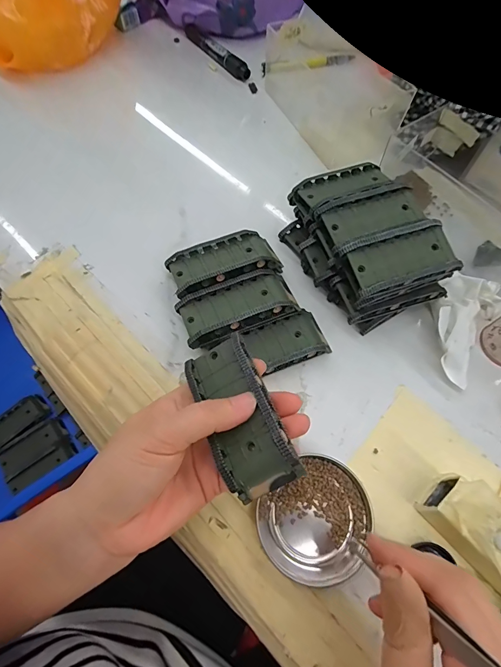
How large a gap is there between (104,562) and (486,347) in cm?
32.9

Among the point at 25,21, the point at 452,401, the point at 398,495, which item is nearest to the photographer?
the point at 398,495

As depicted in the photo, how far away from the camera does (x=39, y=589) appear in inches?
8.12

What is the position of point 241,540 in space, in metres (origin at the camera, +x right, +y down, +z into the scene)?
(-0.006, 0.142, 0.240)

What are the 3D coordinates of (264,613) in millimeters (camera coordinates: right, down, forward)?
(9, 179, 223)

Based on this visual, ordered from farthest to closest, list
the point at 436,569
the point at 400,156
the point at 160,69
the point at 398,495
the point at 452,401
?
the point at 160,69
the point at 400,156
the point at 452,401
the point at 398,495
the point at 436,569

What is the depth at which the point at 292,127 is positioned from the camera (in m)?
0.442

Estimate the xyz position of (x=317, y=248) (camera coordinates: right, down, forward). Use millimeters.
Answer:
(61, -77, 318)

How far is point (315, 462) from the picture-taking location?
0.260 meters

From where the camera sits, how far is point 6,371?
69.7cm

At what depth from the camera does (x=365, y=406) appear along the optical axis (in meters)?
0.285

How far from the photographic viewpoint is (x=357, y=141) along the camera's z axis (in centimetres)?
37.5

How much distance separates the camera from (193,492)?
0.214 m

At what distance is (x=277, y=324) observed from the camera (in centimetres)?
30.0

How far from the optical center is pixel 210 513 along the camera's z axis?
24.3 cm

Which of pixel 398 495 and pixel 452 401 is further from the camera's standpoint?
pixel 452 401

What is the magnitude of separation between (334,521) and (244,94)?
517 millimetres

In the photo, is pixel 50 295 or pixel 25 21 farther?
pixel 25 21

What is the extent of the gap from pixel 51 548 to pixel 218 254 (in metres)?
0.240

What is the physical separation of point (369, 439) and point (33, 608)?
250 millimetres

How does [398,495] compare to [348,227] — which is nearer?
[398,495]

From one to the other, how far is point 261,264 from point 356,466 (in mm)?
181

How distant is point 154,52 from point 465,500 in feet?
2.177
